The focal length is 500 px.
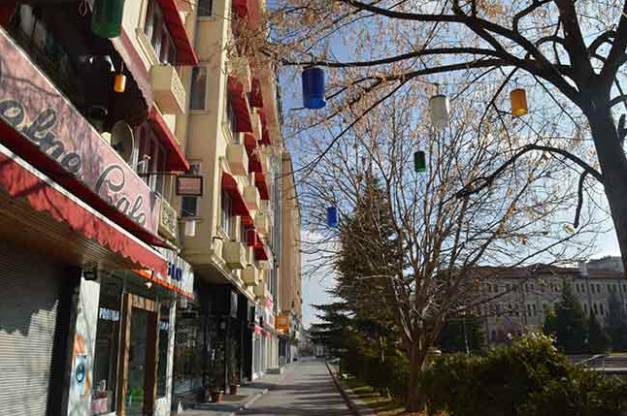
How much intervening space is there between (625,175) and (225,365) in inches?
746

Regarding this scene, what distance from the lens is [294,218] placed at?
206 ft

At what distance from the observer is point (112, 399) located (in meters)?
10.7

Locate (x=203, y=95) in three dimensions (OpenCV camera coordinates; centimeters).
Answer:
(-365, -373, 1648)

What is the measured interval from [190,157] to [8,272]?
8919 millimetres

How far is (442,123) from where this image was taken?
687cm

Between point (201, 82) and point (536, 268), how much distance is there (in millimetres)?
11696

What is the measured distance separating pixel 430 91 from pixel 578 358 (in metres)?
50.5

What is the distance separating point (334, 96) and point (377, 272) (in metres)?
10.3

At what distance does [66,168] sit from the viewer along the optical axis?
22.2ft

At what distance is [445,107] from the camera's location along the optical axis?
6724mm

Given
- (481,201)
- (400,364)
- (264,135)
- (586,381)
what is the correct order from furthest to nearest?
(264,135) > (400,364) > (481,201) > (586,381)

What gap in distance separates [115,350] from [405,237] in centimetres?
827

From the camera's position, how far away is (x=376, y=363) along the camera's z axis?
20.9 meters

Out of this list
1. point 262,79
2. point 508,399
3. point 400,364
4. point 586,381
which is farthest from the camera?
point 400,364

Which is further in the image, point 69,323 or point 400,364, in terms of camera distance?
point 400,364

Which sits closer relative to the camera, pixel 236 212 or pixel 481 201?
pixel 481 201

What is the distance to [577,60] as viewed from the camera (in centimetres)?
565

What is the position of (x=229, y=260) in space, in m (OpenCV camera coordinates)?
(-2.96, 1.85, 17.54)

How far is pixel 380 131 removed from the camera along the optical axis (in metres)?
14.0

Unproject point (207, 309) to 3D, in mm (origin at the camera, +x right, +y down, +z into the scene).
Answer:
(-4190, 4020, 19614)

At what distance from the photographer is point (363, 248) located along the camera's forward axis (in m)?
15.3

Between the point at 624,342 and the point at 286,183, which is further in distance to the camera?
the point at 624,342
